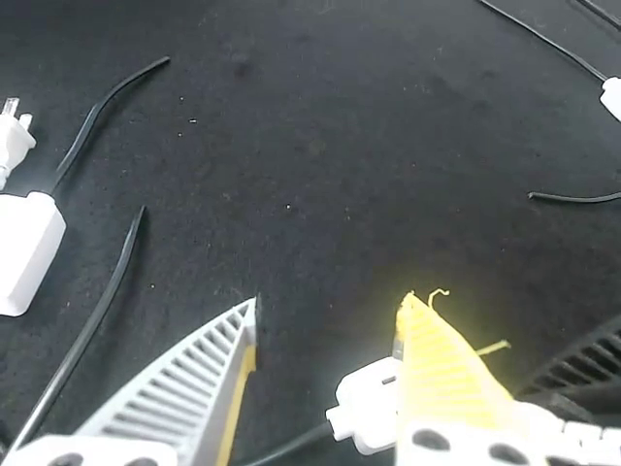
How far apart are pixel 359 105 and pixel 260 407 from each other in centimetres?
19.0

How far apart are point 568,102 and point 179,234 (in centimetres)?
27.4

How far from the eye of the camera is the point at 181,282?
0.204m

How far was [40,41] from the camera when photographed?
0.927ft

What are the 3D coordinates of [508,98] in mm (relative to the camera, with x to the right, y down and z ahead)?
(141, -88, 300)

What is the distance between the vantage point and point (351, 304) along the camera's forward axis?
20.7 centimetres

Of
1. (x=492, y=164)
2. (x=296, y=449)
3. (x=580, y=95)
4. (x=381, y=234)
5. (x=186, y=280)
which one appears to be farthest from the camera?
(x=580, y=95)

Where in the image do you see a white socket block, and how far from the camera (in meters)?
(24, 248), 0.184 meters

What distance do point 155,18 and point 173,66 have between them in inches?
2.05

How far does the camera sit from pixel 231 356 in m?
0.101

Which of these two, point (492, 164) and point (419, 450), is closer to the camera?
point (419, 450)

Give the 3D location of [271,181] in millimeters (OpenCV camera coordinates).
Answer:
(-16, -26, 241)

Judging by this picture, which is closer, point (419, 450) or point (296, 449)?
point (419, 450)

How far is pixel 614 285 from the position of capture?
0.228m

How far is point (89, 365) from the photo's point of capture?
0.181m

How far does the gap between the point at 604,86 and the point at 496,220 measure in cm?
16.3

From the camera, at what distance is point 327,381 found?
0.616 ft

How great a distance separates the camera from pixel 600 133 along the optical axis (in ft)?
0.956
